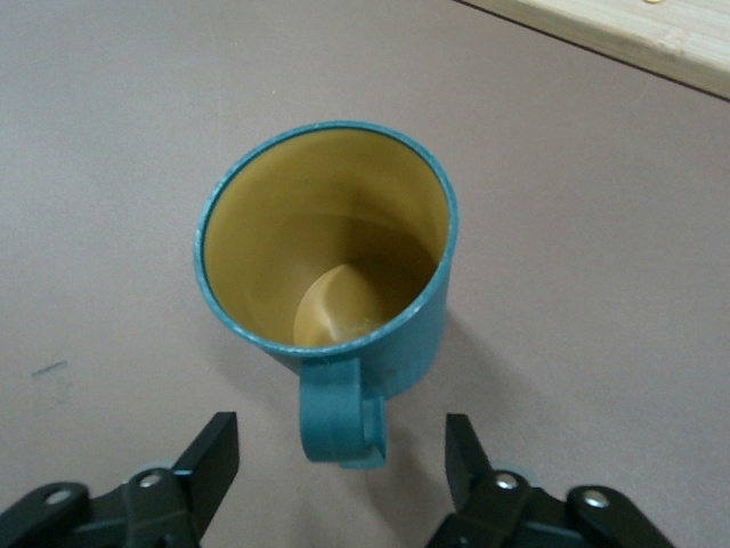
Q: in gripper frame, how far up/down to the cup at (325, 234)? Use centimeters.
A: up 7.9 cm
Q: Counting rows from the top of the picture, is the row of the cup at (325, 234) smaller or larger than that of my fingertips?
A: smaller
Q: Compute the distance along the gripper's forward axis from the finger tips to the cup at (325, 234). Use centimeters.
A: 4.7 cm
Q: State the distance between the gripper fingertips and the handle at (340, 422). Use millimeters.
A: 52 mm
